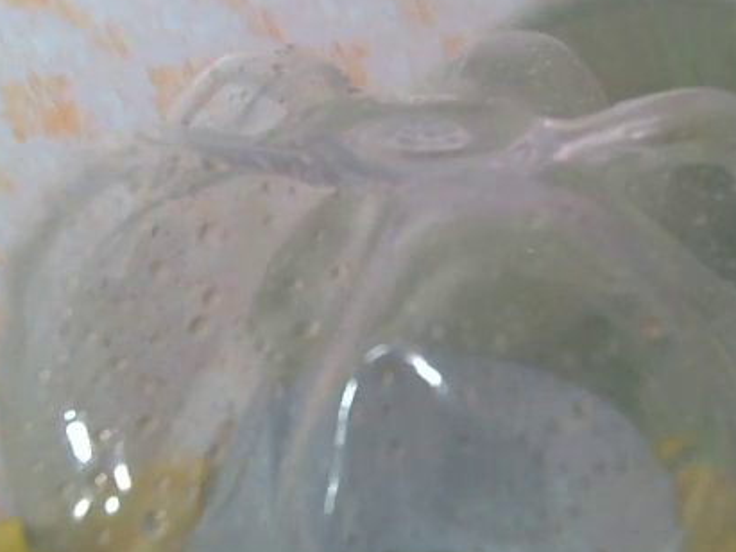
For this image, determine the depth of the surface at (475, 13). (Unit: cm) 43.5 cm
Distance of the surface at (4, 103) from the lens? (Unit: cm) 46.3 cm
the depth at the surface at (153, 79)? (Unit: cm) 45.7 cm
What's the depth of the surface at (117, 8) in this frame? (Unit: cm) 42.2 cm
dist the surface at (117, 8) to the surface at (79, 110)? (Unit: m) 0.080 m
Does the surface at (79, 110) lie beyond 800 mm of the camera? Nope
